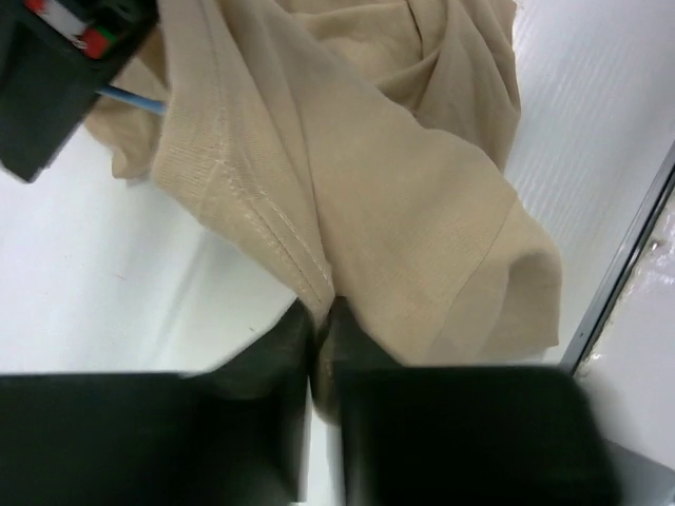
Tell me the distance from the viewpoint to the point at 301,76.

174 millimetres

Tell me the distance from the viewpoint to the point at 81,348.

368 millimetres

Tell me the distance from the viewpoint to the point at 652,402.

258 millimetres

Tell me the distance from the viewpoint to the point at 650,406.

258 millimetres

Tell me the distance from the viewpoint to the point at 594,317.

271 millimetres

Tell me the distance from the viewpoint to the point at 308,74.

176 millimetres

